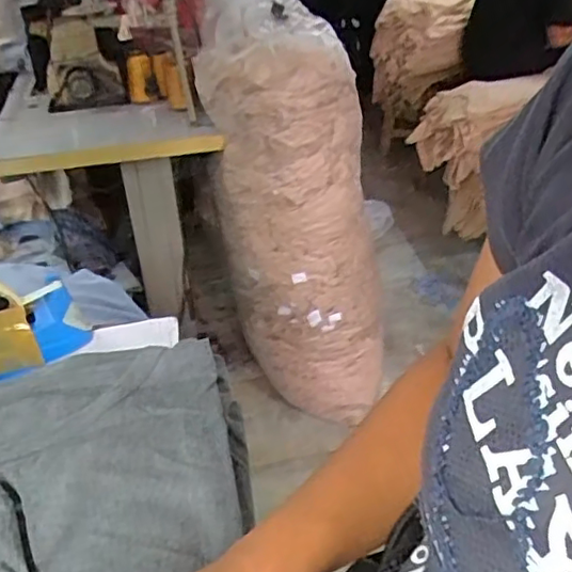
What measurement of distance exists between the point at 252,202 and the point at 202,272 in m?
0.830

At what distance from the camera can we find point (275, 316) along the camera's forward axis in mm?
1586

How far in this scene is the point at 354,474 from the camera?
0.367 meters

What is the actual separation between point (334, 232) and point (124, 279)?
816 millimetres

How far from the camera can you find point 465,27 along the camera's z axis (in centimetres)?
233.9

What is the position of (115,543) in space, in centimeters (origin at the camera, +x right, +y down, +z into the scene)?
(-11.1, 16.9, 42.0)

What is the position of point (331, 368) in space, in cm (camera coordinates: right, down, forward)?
(12.0, 21.9, 170.1)

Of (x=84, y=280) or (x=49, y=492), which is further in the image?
(x=84, y=280)

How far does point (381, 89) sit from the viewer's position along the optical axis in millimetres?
2529

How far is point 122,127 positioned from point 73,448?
1131 millimetres

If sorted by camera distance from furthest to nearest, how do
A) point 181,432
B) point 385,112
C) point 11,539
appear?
point 385,112 → point 181,432 → point 11,539

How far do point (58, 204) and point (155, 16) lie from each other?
605 millimetres

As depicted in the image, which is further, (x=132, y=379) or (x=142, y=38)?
(x=142, y=38)

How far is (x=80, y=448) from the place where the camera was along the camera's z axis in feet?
1.471

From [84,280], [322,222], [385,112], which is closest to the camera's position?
[84,280]

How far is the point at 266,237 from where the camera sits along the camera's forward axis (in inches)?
58.21

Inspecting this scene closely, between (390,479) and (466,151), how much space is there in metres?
1.692

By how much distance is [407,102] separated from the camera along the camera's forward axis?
247.3cm

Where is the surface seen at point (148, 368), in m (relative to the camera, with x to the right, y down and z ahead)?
(-0.105, 0.064, 0.492)

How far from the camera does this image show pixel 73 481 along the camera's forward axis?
1.414 ft

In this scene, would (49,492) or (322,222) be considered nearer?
(49,492)

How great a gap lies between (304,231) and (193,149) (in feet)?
1.011

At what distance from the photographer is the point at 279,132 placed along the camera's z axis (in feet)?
4.367
